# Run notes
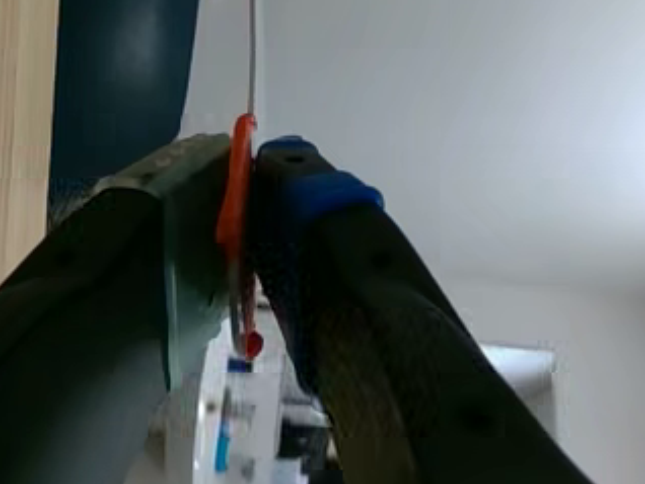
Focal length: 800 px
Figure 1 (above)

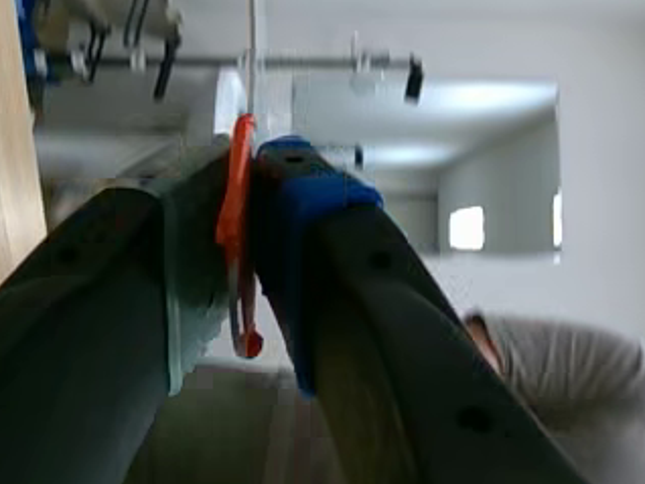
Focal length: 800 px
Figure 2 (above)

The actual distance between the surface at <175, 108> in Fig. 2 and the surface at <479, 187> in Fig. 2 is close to 3.7 ft.
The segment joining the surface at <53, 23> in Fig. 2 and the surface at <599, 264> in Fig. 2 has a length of 5.8 ft.
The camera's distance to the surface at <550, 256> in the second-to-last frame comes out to 7.8 ft.
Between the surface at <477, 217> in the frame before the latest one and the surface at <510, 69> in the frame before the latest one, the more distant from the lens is the surface at <477, 217> in the frame before the latest one.
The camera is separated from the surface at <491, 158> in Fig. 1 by 6.1 ft.
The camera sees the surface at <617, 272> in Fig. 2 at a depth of 8.2 ft.
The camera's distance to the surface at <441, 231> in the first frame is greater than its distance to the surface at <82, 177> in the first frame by 5.5 ft.
